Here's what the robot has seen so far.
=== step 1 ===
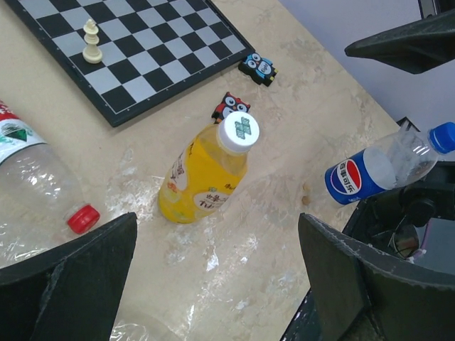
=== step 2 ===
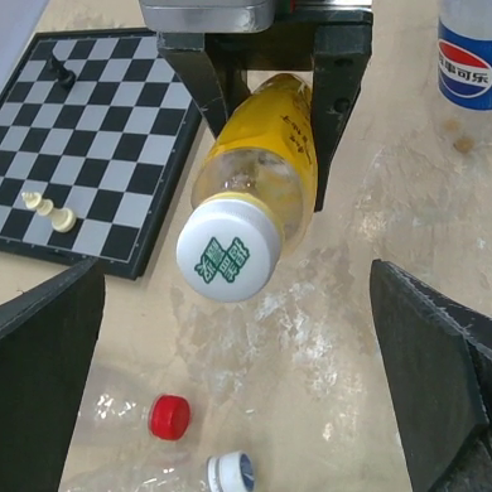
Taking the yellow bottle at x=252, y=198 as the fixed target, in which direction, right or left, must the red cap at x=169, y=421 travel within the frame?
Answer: right
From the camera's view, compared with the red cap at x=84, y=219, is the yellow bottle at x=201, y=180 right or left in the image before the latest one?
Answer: right
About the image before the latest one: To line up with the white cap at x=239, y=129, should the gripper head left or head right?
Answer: right
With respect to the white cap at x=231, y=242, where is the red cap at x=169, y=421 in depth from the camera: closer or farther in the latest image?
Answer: farther
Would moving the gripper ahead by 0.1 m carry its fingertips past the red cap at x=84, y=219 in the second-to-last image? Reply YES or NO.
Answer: YES
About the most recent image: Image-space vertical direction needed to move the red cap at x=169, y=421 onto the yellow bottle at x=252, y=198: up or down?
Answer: up
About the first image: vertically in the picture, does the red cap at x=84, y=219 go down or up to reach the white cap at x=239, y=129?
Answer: up
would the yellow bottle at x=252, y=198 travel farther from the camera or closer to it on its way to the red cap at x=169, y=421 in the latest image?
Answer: farther
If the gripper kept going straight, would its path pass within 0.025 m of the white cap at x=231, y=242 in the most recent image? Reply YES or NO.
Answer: YES
